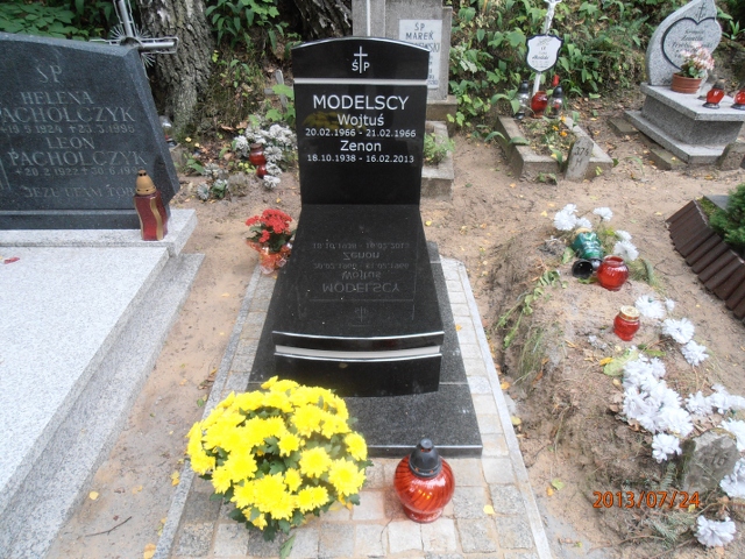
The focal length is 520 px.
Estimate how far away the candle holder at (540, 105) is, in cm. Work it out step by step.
Edge pixels: (540, 90), (538, 118)
True size ≈ 25.3 cm
Apparent size = sqrt((540 - 538)^2 + (118 - 90)^2) = 28 px
Distance = focal length * true size / apparent size = 520 * 25.3 / 28 = 469.9 cm
